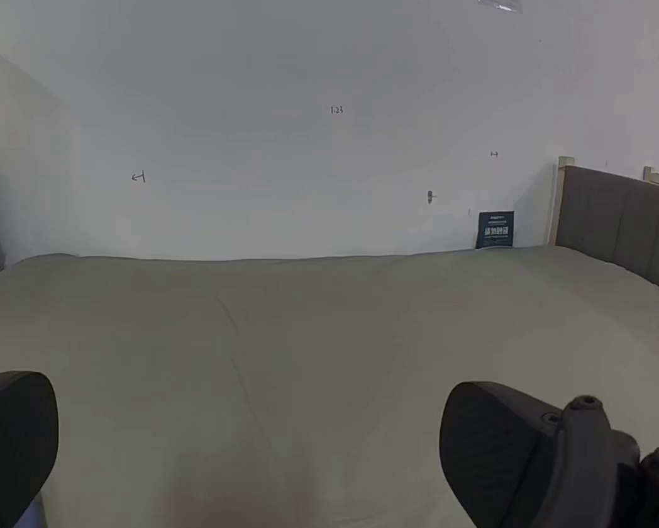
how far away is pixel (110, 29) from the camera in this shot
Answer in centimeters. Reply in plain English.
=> The camera sees pixel (110, 29) at a depth of 80.0 cm.
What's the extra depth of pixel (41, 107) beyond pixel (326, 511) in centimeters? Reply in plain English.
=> The additional distance from the camera to pixel (41, 107), beyond pixel (326, 511), is 48.2 cm.
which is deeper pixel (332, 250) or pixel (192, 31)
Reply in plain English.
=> When pixel (332, 250) and pixel (192, 31) are compared by camera distance, the farther is pixel (332, 250).
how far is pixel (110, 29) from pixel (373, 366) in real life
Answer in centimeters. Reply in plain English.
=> Between pixel (373, 366) and pixel (110, 29), the distance is 118.9 cm.
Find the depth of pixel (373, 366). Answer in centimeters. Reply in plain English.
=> Measured from the camera, pixel (373, 366) is 61.3 cm away.
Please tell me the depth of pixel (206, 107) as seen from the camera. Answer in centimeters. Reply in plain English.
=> The camera's distance to pixel (206, 107) comes out to 96.4 cm.
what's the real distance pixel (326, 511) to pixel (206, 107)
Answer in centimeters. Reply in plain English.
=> The direct distance between pixel (326, 511) and pixel (206, 107) works out to 104.4 cm.
